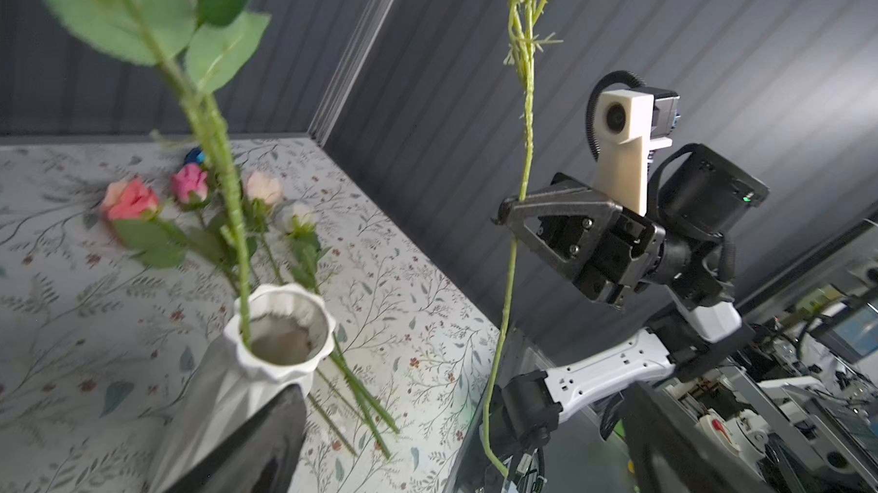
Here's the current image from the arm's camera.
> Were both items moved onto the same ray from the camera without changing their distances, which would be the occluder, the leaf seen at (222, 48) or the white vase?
the leaf
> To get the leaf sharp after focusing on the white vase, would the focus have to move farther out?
no
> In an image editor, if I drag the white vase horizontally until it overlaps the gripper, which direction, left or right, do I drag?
right
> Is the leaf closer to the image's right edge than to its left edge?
no
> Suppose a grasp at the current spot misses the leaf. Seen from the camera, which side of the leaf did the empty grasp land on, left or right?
right
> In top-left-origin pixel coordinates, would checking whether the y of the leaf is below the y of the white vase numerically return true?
yes
